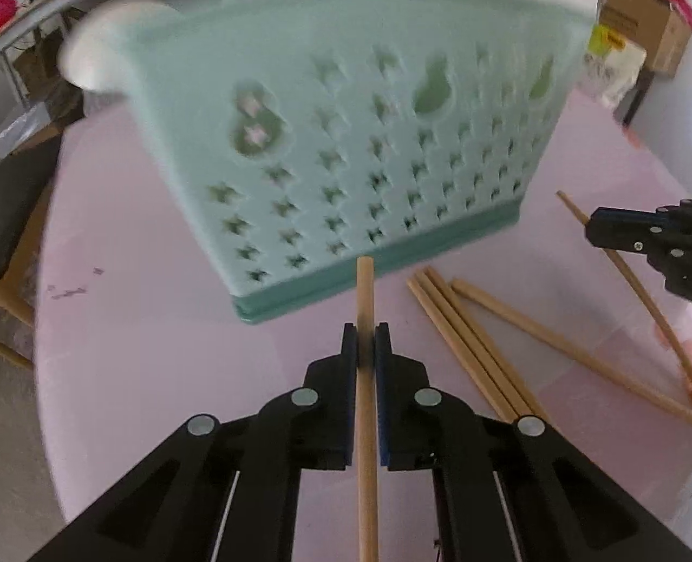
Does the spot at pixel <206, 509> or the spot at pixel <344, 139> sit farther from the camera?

The spot at pixel <344, 139>

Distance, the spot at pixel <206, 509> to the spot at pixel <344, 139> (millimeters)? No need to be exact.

111 mm

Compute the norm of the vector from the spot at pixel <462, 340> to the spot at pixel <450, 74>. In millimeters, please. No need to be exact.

121 mm

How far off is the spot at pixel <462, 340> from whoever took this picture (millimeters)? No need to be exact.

157 mm

